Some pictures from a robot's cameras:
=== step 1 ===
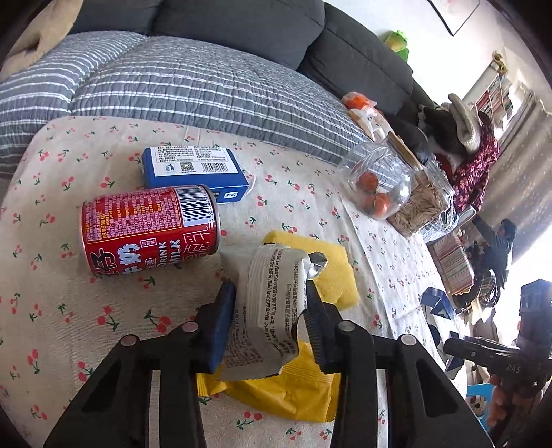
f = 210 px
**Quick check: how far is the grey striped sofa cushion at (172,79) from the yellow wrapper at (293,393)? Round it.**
0.37 m

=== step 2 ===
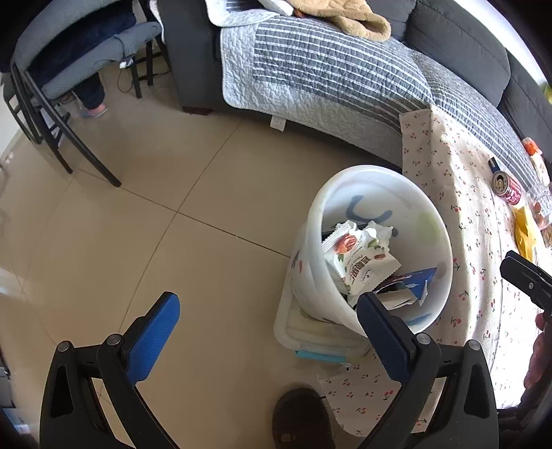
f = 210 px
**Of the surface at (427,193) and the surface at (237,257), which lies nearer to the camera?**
The surface at (427,193)

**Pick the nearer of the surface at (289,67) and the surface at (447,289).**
The surface at (447,289)

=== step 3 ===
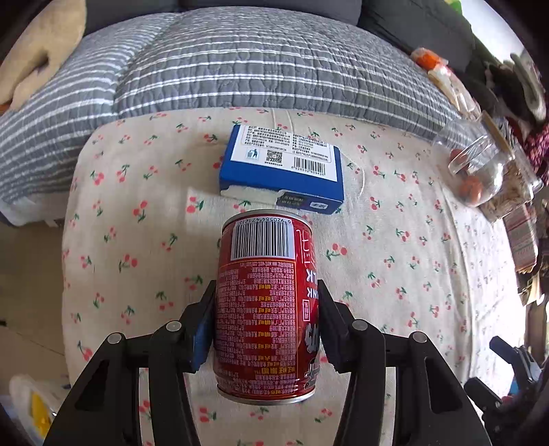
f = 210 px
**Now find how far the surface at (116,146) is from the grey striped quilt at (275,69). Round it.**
0.19 m

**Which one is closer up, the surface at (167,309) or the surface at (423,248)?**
The surface at (167,309)

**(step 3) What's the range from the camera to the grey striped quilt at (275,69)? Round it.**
0.19 m

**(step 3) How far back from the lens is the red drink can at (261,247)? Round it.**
0.09 m

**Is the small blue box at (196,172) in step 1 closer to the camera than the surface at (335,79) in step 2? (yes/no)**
Yes

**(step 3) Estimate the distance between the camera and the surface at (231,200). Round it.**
0.15 m

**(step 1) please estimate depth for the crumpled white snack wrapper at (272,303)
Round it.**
0.09 m

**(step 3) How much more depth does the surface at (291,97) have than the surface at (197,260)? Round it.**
0.08 m

